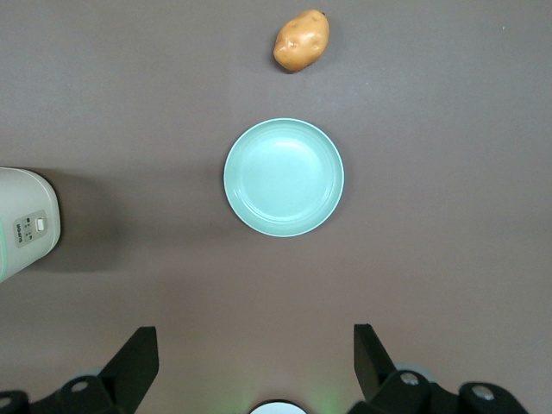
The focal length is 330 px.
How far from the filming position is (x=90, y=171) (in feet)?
1.87

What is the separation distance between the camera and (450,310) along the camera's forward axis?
2.128 ft

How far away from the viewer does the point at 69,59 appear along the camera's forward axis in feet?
1.73

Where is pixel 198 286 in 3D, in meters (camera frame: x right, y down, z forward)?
(-0.153, 0.149, 0.626)

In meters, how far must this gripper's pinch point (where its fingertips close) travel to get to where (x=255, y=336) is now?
0.54

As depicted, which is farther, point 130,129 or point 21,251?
point 130,129

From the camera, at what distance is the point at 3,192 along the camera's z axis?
46.2cm

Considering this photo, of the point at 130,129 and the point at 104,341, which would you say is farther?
the point at 104,341

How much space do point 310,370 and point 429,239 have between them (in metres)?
0.35

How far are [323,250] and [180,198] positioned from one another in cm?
27.4

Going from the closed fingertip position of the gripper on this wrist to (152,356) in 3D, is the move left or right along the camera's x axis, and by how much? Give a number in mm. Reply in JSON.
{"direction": "left", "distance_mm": 42}

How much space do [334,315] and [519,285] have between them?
0.36m

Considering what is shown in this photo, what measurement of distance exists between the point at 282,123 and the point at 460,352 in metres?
0.58

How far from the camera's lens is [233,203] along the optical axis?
56.4 cm

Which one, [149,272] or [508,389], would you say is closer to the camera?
[149,272]

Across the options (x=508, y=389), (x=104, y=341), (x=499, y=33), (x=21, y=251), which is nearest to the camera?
(x=21, y=251)

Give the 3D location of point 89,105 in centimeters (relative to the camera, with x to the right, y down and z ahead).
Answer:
(-31.5, -16.9, 54.4)

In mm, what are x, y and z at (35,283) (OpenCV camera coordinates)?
(-458, 142, 618)

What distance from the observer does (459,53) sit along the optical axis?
537 millimetres

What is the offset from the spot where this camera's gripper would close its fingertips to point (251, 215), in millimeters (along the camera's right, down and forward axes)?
(-39, -40, 422)

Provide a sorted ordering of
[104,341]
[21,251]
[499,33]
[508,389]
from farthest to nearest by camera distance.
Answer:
[508,389]
[104,341]
[499,33]
[21,251]

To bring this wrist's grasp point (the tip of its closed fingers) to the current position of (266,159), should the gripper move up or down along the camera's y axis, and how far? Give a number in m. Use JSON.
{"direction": "up", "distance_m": 0.134}

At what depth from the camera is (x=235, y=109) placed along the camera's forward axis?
0.55 m

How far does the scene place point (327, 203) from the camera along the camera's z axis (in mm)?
576

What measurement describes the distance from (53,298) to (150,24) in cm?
52.6

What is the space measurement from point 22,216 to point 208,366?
1.408 ft

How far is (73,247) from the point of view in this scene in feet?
1.98
